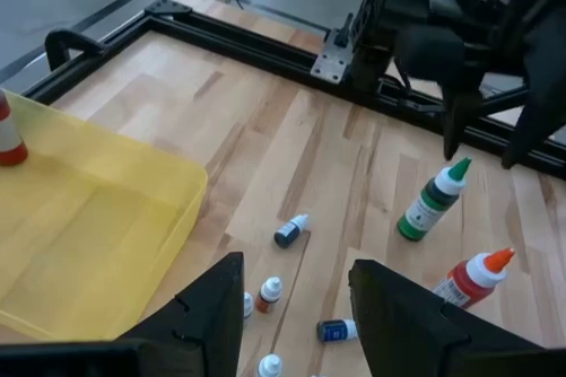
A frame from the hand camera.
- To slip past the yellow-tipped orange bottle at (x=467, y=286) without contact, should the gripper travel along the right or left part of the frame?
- Left.
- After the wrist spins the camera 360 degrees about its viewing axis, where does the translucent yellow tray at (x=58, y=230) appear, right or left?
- Left.
